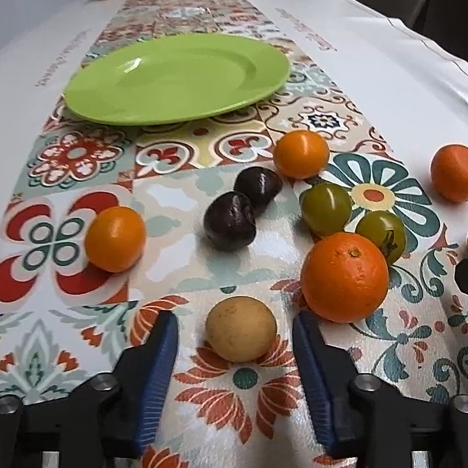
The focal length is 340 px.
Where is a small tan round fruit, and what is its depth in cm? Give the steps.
Position in the image: (241, 328)
Edges: (204, 329), (277, 329)
Apparent span = 277 - 204 = 73 px
Physical span: about 2.9 cm
Distance = focal length * physical span / apparent span = 340 * 2.9 / 73 = 13.5 cm
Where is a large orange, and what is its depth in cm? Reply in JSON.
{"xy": [344, 276], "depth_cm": 12.8}
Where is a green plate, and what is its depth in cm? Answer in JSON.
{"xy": [178, 78], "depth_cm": 30.5}
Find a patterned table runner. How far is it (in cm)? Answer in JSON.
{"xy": [184, 168], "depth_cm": 21.9}
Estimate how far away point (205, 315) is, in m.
0.151
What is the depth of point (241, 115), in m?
0.264
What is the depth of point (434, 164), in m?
0.193
